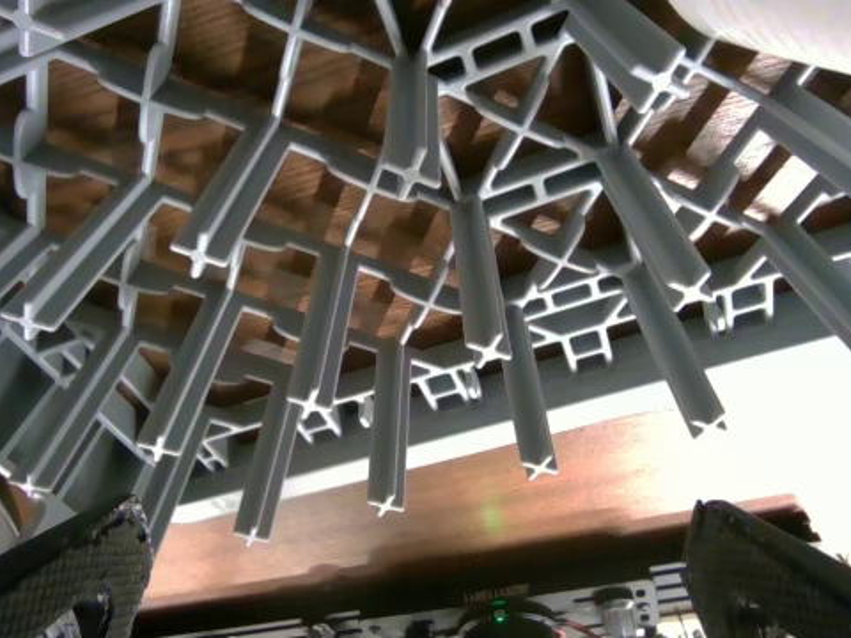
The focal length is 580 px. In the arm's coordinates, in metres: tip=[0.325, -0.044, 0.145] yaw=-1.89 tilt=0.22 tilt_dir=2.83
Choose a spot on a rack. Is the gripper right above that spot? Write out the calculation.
Rack: pixel (387, 355)
Where the gripper would land: (420, 182)
Error right in the picture ≈ -0.014 m
Error up in the picture ≈ -0.076 m
Picture right, in the arm's axes = (cos(yaw), sin(yaw)) = (cos(-1.89), sin(-1.89)) = (-0.314, -0.949)
Picture up, in the arm's axes = (-sin(yaw), cos(yaw)) = (0.949, -0.314)
Move = error right × picture right + error up × picture up = -0.014 × (-0.314, -0.949) + (-0.076) × (0.949, -0.314) = (-0.068, 0.037) m
New position = tip + move = (0.325, -0.044) + (-0.068, 0.037) = (0.257, -0.007) m
Length of the move = √((-0.068)² + 0.037²) = 0.077 m
Lined up (within 0.02 m)? 0.077 ≥ 0.02, so no
